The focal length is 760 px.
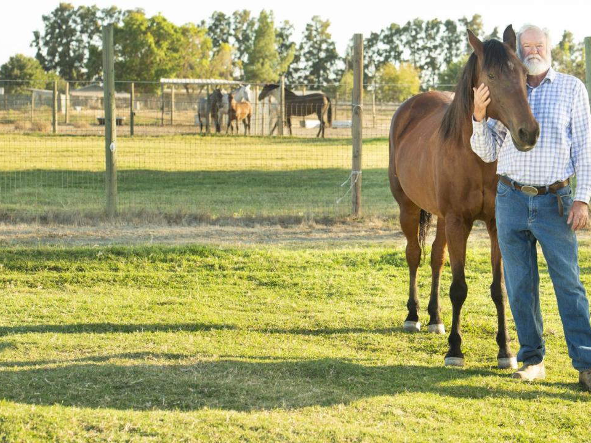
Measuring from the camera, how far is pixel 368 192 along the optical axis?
1511 centimetres

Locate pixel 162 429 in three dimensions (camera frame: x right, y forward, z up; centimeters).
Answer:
(-64, 365, -99)

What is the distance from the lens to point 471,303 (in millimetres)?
6888

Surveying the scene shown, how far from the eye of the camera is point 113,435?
11.6 feet

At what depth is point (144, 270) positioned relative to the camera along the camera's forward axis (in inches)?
315

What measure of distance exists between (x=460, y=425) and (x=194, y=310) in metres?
3.14

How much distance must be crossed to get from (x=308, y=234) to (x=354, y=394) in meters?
6.27

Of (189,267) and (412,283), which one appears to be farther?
(189,267)

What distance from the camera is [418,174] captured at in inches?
235

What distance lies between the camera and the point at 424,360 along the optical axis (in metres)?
5.23

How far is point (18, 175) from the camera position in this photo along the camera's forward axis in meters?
16.2

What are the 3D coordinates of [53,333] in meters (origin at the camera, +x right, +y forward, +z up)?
(-1.79, 5.71, -0.84)

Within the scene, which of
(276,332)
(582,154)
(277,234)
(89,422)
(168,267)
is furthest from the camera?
(277,234)

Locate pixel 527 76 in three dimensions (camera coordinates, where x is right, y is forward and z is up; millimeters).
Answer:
(1400, 4531, 874)

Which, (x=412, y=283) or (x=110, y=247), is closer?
(x=412, y=283)

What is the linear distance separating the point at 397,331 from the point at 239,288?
6.30 ft

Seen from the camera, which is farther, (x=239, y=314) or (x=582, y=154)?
(x=239, y=314)

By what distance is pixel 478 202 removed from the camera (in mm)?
5111

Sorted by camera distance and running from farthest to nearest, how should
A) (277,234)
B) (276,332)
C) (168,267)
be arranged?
(277,234) > (168,267) > (276,332)

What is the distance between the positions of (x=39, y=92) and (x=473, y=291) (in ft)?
158

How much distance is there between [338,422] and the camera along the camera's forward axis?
3.87 m

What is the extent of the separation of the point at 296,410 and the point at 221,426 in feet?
1.59

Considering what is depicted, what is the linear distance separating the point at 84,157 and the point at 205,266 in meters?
12.7
